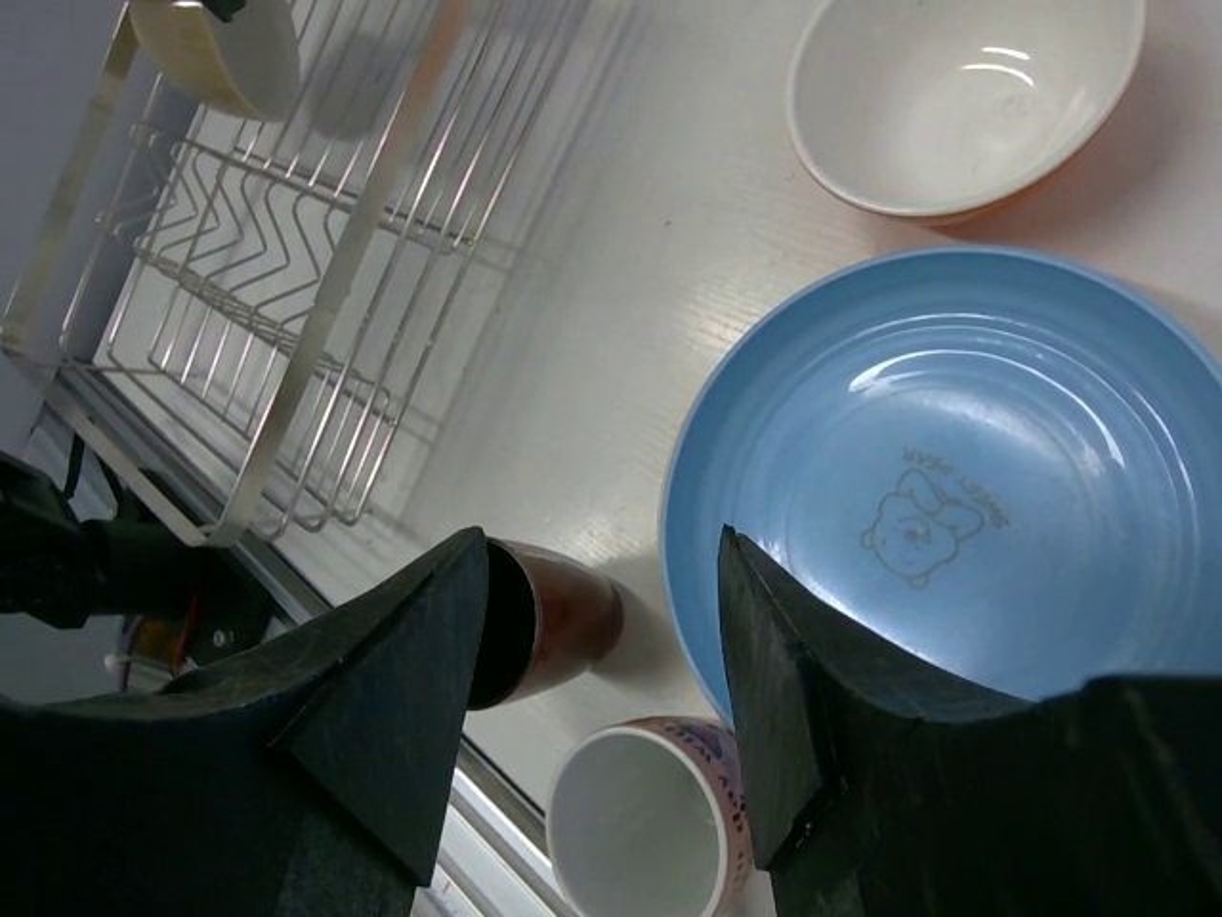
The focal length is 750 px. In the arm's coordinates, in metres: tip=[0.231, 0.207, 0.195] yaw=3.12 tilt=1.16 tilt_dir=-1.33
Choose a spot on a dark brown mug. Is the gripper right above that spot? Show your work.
Dark brown mug: pixel (554, 619)
Going straight down, the gripper lands at: (837, 579)
Gap right in the image ≈ -0.094 m
Gap up in the image ≈ -0.016 m
Image right, in the arm's axes = (cos(yaw), sin(yaw)) = (cos(3.12), sin(3.12)) = (-1.000, 0.022)
Image up, in the arm's axes = (-sin(yaw), cos(yaw)) = (-0.022, -1.000)
Move = gap right × image right + gap up × image up = -0.094 × (-1.000, 0.022) + (-0.016) × (-0.022, -1.000) = (0.094, 0.014) m
Goal = tip + move = (0.231, 0.207) + (0.094, 0.014) = (0.325, 0.221) m
Distance to move = √(0.094² + 0.014²) = 0.095 m
Lined up (within 0.02 m)? 0.095 ≥ 0.02, so no
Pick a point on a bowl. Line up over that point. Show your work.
Bowl: pixel (930, 106)
Going straight down, the gripper lands at: (837, 579)
Gap right in the image ≈ 0.048 m
Gap up in the image ≈ 0.200 m
Image right, in the arm's axes = (cos(yaw), sin(yaw)) = (cos(3.12), sin(3.12)) = (-1.000, 0.022)
Image up, in the arm's axes = (-sin(yaw), cos(yaw)) = (-0.022, -1.000)
Move = gap right × image right + gap up × image up = 0.048 × (-1.000, 0.022) + 0.200 × (-0.022, -1.000) = (-0.052, -0.199) m
Goal = tip + move = (0.231, 0.207) + (-0.052, -0.199) = (0.179, 0.008) m
Distance to move = √((-0.052)² + (-0.199)²) = 0.206 m
Already lined up (within 0.02 m)? 0.206 ≥ 0.02, so no
